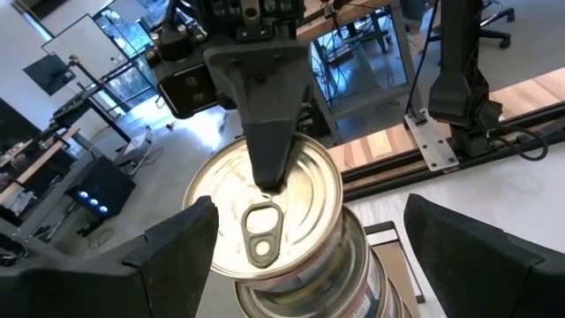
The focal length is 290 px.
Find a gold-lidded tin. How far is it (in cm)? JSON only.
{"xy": [301, 210], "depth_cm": 13.5}
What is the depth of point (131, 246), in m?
0.067
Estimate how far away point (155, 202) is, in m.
2.652
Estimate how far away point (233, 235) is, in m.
0.138
